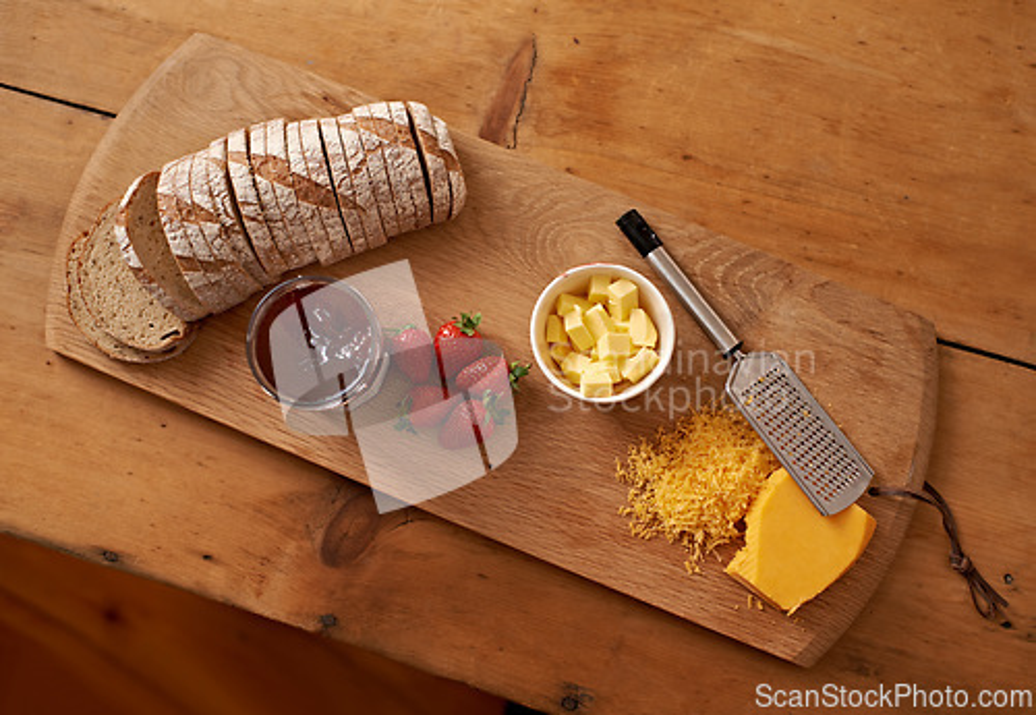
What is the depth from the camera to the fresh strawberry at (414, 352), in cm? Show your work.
Opposite edges: (412, 327), (413, 383)
Actual span across the line of sight: about 3.7 cm
Span in pixels = sqrt((413 - 412)^2 + (383 - 327)^2) = 56 px
Focal length: about 850 px
Distance from the camera = focal length * actual span / span in pixels = 850 * 3.7 / 56 = 56.2 cm
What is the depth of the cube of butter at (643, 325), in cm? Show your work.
Opposite edges: (641, 308), (641, 347)
Actual span across the line of sight: about 2.5 cm
Span in pixels = 347 - 308 = 39 px
Distance from the camera = focal length * actual span / span in pixels = 850 * 2.5 / 39 = 54.5 cm
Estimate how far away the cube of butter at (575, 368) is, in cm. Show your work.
Opposite edges: (585, 355), (571, 383)
Actual span across the line of sight: about 2.1 cm
Span in pixels = sqrt((585 - 571)^2 + (383 - 355)^2) = 31 px
Distance from the camera = focal length * actual span / span in pixels = 850 * 2.1 / 31 = 57.6 cm
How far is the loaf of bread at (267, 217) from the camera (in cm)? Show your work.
Opposite edges: (68, 307), (445, 124)
Actual span across the line of sight: about 27.0 cm
Span in pixels = sqrt((445 - 68)^2 + (307 - 124)^2) = 419 px
Distance from the camera = focal length * actual span / span in pixels = 850 * 27.0 / 419 = 54.8 cm
